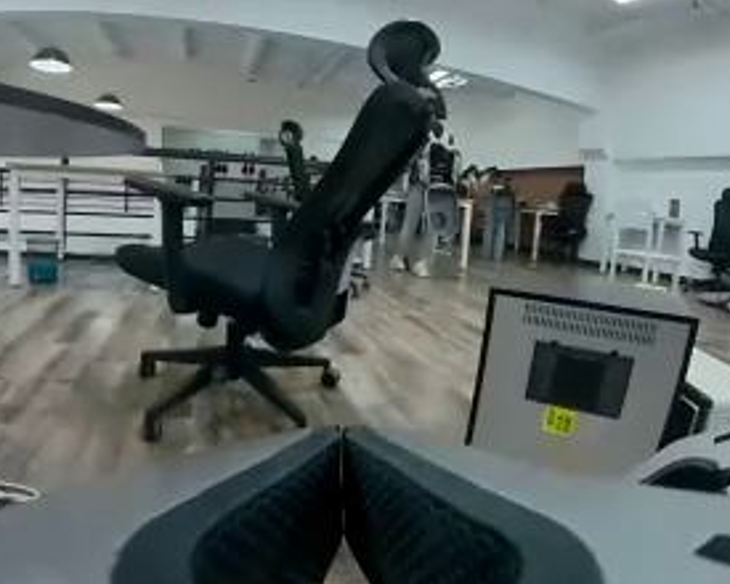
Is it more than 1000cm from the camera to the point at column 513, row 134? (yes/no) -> No
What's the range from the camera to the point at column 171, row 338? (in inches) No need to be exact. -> 62in
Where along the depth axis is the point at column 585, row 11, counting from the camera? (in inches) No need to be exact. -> 148in
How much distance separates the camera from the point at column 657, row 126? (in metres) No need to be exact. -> 3.86m
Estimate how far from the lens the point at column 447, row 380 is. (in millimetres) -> 1456mm
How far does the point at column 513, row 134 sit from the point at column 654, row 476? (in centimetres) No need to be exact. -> 583cm
